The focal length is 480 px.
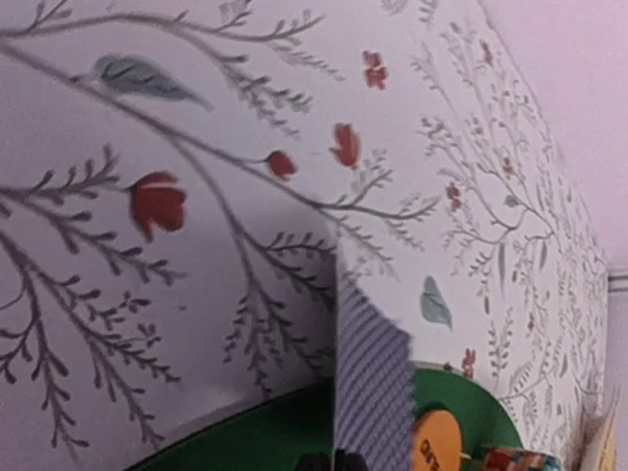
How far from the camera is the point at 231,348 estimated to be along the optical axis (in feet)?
0.38

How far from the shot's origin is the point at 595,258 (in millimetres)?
523

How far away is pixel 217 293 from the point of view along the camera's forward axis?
0.11 m

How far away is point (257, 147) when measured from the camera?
0.13 metres

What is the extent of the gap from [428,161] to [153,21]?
13.2cm

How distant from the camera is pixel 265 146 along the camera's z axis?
130 millimetres

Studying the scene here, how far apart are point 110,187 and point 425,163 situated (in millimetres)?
138

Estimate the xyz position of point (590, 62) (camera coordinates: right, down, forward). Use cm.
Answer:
(20.9, -13.1, 30.4)

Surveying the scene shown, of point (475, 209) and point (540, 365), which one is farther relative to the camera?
point (540, 365)

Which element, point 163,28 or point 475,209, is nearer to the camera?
point 163,28

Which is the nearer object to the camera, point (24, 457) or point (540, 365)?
point (24, 457)

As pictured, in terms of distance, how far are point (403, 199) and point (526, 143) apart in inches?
7.58

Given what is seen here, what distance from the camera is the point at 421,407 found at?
0.576 ft

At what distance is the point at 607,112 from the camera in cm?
34.7

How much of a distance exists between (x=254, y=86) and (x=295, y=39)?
0.087 feet

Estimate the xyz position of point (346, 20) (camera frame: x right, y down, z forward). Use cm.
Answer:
(1.2, -8.0, 16.5)

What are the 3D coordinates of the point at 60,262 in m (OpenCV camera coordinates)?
(-0.050, 0.005, 0.086)

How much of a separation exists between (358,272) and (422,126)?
8.0cm

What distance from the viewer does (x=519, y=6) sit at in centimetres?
27.9

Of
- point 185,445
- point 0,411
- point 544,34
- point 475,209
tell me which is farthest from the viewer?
point 544,34

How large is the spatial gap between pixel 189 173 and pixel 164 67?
0.03 m

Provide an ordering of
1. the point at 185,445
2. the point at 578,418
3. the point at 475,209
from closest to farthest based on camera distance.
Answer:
1. the point at 185,445
2. the point at 475,209
3. the point at 578,418

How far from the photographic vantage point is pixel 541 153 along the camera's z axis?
0.35 metres
